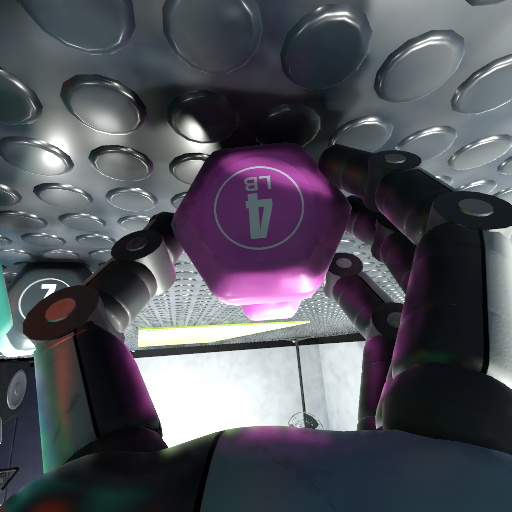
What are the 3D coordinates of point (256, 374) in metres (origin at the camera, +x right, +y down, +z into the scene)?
(0.007, 1.716, 4.300)

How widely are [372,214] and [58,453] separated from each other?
11.6 cm

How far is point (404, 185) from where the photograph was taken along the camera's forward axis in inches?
3.37

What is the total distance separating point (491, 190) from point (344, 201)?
14.4 cm

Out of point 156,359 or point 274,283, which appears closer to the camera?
point 274,283

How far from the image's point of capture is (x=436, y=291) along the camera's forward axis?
5.3 centimetres

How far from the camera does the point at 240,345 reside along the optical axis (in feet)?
14.296

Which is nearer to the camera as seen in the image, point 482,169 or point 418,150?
point 418,150

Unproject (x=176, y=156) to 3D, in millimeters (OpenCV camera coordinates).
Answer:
(-37, -46, 138)

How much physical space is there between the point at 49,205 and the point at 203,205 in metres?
0.119

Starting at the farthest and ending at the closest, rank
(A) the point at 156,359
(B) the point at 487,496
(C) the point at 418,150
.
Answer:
(A) the point at 156,359 > (C) the point at 418,150 > (B) the point at 487,496

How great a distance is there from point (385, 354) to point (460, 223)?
47 mm

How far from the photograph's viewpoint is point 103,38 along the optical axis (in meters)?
0.083

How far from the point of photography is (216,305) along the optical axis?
58.6 centimetres

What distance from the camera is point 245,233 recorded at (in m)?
0.104

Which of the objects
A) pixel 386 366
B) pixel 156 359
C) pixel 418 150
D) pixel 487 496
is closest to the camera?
pixel 487 496

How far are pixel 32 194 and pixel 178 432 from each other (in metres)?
4.441

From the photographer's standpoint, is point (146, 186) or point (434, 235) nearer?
point (434, 235)

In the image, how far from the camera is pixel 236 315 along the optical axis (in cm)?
78.6

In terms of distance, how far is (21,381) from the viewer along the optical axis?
3303mm

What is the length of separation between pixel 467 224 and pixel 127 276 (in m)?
0.098

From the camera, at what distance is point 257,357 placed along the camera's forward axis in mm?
4376

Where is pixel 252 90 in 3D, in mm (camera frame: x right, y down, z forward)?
(-1, -59, 105)
